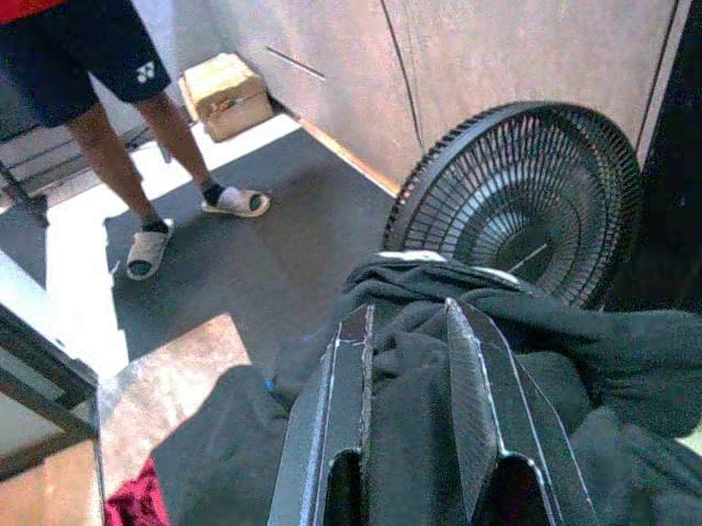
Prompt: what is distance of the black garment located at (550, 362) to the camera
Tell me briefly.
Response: Approximately 17.8 centimetres.

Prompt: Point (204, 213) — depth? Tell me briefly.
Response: Maybe 135.7 centimetres.

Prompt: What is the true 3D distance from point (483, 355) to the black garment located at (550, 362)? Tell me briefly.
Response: About 11.3 centimetres apart.

